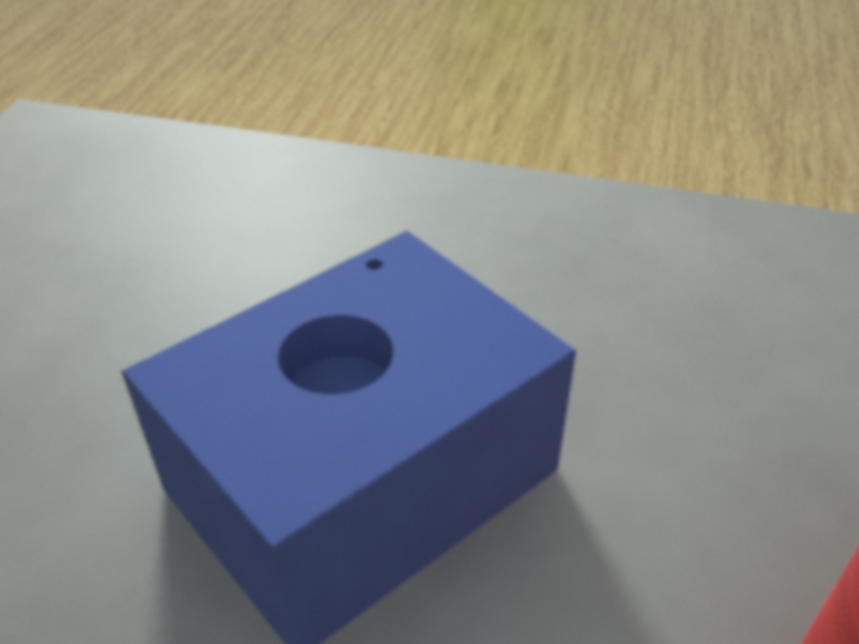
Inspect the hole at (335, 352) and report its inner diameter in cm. 3.2
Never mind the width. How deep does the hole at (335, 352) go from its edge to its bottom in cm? 1.7
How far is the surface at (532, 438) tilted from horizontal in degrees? 90
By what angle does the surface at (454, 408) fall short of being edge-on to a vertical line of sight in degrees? 90
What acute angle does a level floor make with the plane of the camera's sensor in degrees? 48
